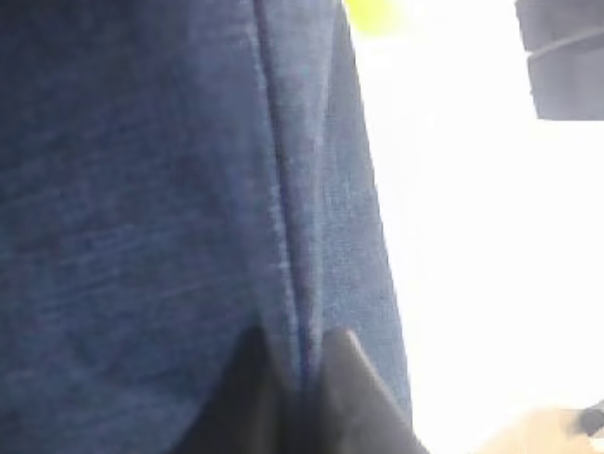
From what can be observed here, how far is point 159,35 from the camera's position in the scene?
9.9 cm

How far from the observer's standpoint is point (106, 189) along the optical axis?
10.5 cm

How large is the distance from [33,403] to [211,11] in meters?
0.057

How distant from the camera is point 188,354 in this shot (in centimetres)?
11.0

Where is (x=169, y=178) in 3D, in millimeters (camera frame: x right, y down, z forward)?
(-16, -6, 105)

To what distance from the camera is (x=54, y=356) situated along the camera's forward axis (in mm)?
111

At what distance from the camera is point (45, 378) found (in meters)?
0.112

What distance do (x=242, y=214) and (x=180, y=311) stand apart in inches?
0.64

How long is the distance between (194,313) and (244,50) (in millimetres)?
35

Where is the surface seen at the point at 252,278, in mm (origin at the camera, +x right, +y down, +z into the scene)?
(-6, 6, 104)

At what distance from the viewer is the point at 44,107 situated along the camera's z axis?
102 millimetres

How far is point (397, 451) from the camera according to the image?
87 millimetres

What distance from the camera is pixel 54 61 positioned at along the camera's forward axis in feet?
0.328

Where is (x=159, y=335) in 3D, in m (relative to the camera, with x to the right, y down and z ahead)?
(-0.018, 0.014, 0.110)

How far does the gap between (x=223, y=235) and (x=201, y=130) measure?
0.044 feet

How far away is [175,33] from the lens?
9.8 centimetres

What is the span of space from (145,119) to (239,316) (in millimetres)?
27
